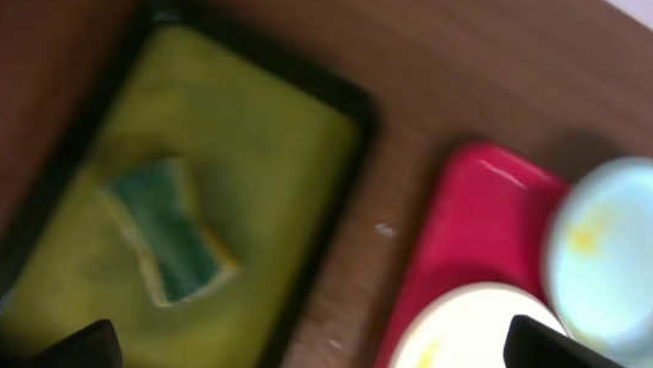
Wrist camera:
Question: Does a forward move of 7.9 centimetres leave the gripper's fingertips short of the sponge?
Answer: yes

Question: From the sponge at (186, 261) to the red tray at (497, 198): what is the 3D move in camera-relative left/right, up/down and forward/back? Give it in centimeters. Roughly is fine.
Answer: right by 26, up by 4, forward by 9

